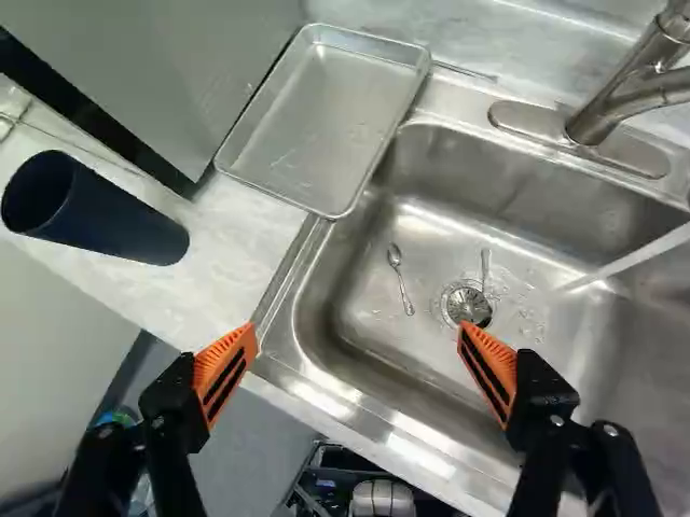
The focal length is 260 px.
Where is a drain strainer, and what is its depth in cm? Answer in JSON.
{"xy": [464, 302], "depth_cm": 54.4}
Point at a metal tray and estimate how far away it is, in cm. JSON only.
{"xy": [307, 142], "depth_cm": 41.0}
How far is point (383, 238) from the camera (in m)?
0.575
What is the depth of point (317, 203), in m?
0.372
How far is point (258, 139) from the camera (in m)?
0.417
